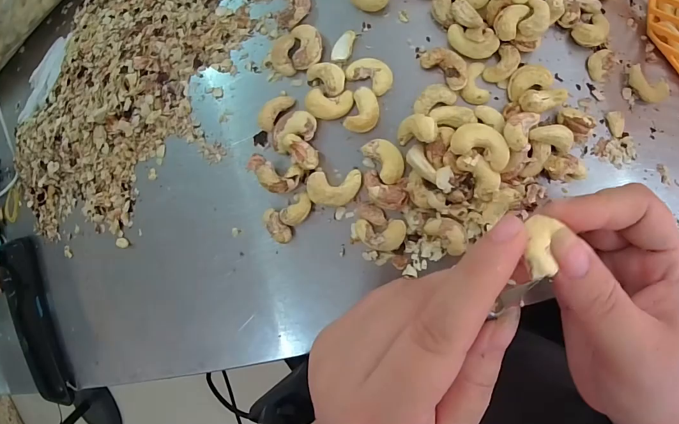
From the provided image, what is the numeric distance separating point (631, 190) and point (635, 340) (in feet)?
0.178

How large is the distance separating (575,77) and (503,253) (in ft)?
0.484

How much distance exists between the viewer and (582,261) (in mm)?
106

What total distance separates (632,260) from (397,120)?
0.138 meters

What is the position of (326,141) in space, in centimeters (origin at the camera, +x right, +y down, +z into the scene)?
(-0.8, -4.0, 22.2)

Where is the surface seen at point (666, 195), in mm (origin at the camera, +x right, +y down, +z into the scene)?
(192, -16, 176)

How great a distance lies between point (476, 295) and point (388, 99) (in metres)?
0.139

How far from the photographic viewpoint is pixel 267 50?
0.224 metres

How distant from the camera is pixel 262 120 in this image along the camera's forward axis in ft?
0.713

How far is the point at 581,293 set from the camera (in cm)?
10.6

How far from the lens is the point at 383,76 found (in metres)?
0.204

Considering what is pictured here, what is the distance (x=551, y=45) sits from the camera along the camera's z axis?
0.610 ft

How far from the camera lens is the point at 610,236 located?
12.5 cm

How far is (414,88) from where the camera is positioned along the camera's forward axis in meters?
0.207

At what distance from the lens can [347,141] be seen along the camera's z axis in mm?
219

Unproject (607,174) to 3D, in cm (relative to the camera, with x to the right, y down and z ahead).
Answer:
(14.8, -2.5, 18.4)
